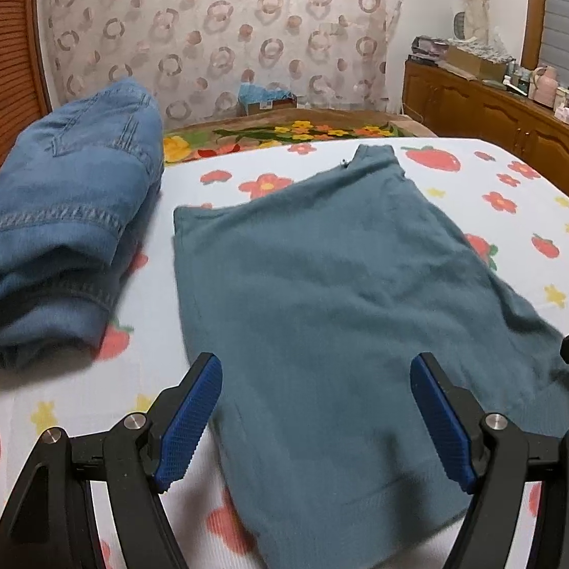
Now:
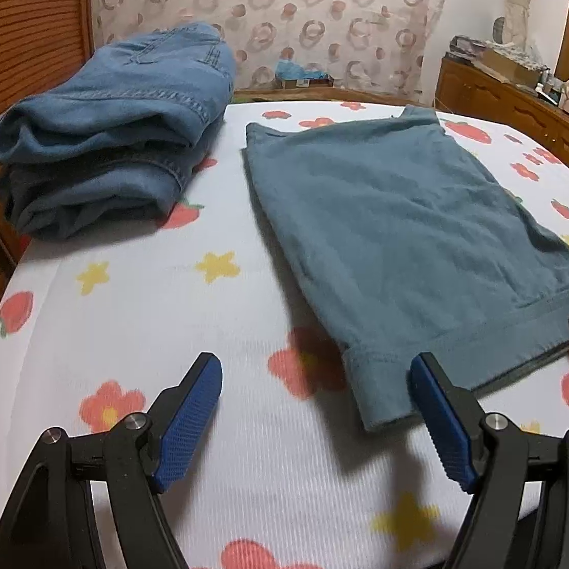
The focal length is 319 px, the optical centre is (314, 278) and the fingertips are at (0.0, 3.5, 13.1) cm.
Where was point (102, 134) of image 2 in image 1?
[13, 275]
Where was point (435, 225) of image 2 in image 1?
[384, 333]
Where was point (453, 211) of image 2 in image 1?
[411, 298]
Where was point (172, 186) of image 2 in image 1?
[96, 313]
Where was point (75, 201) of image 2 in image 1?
[9, 343]
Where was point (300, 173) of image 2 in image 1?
[230, 275]
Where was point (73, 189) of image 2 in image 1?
[5, 331]
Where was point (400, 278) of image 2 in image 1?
[337, 421]
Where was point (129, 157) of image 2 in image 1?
[48, 289]
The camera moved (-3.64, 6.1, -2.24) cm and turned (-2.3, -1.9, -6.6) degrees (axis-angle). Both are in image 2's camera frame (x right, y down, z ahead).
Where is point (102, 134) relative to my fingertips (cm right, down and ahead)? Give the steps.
Same point in image 1: (13, 275)
Lens distortion: too large to triangulate
Estimated depth ≈ 14.6 cm
Right of the camera ≈ -12.8 cm
Down from the camera ≈ -8.7 cm
From the fingertips = (right, down, depth) - fingertips = (-12.8, -8.7, 14.6) - (0.0, 3.5, 13.1) = (-12.8, -12.2, 1.5) cm
Would the fingertips close on that exact spot? no
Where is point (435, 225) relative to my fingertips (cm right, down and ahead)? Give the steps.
Same point in image 1: (384, 333)
Lens distortion: small
Without the rotation = (384, 333) rotated by (2.3, 1.9, 6.6) degrees = (389, 329)
Shift in y = 329 - 225 = 104 px
Pixels from centre = 329 - 278 = 51 px
Depth = (focal length · move down - pixels from centre · move ahead) / shift = (319 · 6.1 - 51 · (-2.24)) / 104 = (1945.9 - (-114.24)) / 104 = 2060.14 / 104 = 19.8 cm
Right of the camera ≈ 8.0 cm
Down from the camera ≈ -3.5 cm
From the fingertips = (right, down, depth) - fingertips = (8.0, -3.5, 19.8) - (0.0, 3.5, 13.1) = (8.0, -7.0, 6.7) cm
Would the fingertips close on that exact spot? no
